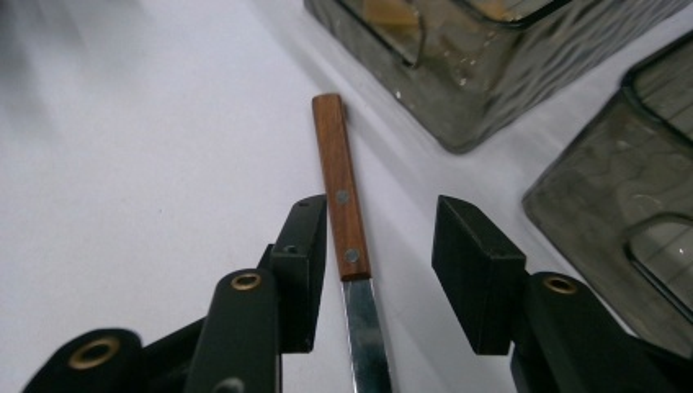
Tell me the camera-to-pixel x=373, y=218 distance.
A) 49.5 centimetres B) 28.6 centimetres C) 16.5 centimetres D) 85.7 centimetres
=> C
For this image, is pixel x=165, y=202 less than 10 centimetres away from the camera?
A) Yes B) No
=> B
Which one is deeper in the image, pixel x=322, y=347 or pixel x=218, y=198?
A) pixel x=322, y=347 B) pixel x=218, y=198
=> B
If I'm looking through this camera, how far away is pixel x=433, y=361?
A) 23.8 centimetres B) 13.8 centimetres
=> B
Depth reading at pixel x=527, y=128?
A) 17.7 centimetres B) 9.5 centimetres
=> A
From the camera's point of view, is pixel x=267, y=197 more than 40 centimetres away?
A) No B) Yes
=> A
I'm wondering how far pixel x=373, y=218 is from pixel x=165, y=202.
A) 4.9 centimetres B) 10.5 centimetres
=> B
